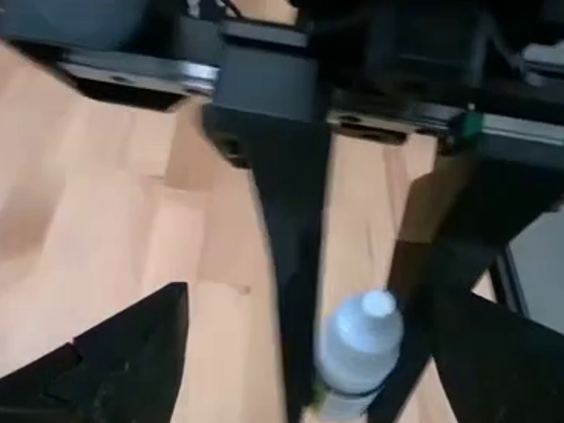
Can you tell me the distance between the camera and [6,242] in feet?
1.422

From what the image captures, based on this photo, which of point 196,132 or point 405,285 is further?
point 196,132

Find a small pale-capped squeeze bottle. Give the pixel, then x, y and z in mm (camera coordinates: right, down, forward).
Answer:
[359, 354], at (15, 27, 93)

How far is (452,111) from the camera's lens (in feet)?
0.415

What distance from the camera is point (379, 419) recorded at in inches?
4.83

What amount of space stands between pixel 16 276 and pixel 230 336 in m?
0.191

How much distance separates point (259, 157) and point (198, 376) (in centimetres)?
31.7

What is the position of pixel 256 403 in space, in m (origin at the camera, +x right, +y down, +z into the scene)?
(-0.020, 0.151, 0.385)

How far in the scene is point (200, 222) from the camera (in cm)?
48.0

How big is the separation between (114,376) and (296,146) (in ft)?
0.214

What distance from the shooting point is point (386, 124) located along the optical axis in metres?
0.135

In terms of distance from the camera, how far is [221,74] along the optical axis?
11.4 centimetres

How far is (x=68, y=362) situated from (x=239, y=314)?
0.368 m

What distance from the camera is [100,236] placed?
45.2cm

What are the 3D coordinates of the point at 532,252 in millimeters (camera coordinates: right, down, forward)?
(817, 133, 1634)

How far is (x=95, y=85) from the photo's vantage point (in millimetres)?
144

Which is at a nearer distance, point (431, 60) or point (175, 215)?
point (431, 60)

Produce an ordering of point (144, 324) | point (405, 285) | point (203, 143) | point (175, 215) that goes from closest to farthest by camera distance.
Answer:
point (144, 324) < point (405, 285) < point (175, 215) < point (203, 143)
